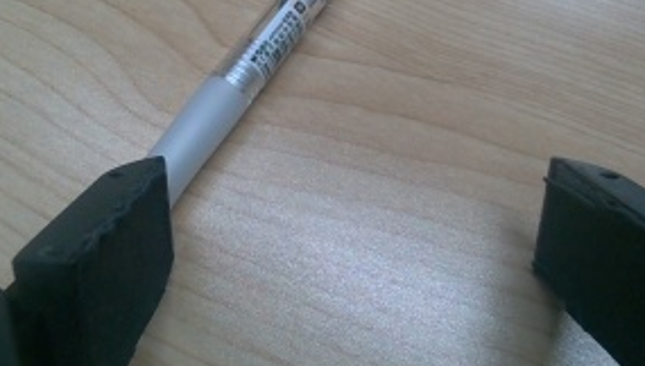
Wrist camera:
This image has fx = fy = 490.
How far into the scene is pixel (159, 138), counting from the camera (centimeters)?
11.1
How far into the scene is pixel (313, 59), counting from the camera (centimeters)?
12.8
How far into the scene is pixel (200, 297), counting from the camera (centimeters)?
10.1
